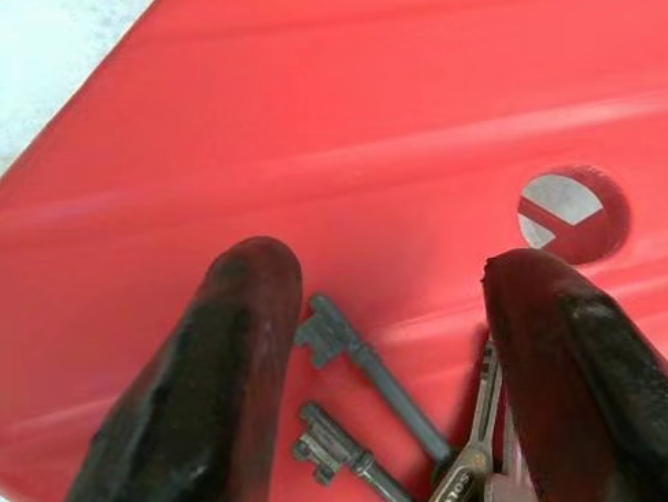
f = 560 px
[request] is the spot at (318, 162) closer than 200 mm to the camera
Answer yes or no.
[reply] Yes
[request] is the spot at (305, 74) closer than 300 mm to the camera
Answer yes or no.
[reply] Yes
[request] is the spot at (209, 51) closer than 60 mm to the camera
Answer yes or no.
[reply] No
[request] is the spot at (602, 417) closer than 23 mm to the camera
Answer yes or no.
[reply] No
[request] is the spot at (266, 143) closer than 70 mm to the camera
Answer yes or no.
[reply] No
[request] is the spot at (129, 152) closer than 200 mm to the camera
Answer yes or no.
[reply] Yes
